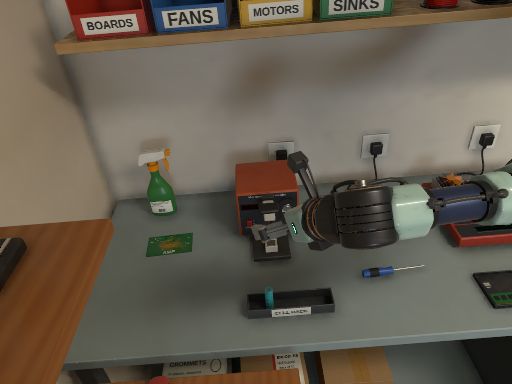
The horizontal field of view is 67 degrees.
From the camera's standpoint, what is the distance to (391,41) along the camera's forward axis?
3.476 ft

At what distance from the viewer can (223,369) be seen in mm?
1321

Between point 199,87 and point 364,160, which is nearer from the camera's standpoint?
point 199,87

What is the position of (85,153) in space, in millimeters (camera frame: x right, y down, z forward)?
(-501, -113, 1140)

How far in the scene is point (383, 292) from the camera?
93.5 centimetres

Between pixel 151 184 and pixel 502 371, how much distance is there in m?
1.272

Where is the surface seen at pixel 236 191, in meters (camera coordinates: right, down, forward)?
(-0.052, -0.001, 1.041)

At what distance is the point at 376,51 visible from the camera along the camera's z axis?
1073mm

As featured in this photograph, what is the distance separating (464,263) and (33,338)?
0.971 meters

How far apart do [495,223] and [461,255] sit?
570 millimetres

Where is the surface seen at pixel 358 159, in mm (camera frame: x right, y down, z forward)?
(337, -107, 1276)

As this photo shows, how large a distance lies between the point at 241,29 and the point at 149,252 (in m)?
0.648

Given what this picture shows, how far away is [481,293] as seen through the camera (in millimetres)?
913

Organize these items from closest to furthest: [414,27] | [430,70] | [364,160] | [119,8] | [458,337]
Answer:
1. [458,337]
2. [119,8]
3. [414,27]
4. [430,70]
5. [364,160]

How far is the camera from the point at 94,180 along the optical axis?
1.188 m

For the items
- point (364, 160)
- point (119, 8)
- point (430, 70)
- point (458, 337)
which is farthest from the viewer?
point (364, 160)

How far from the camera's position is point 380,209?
45.4cm

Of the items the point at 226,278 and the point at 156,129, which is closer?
the point at 226,278

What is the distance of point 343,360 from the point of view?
1.318m

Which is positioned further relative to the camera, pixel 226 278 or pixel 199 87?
pixel 199 87

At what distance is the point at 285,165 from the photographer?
1129 mm

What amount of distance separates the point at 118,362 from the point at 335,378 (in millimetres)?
741

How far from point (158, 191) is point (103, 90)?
12.89 inches
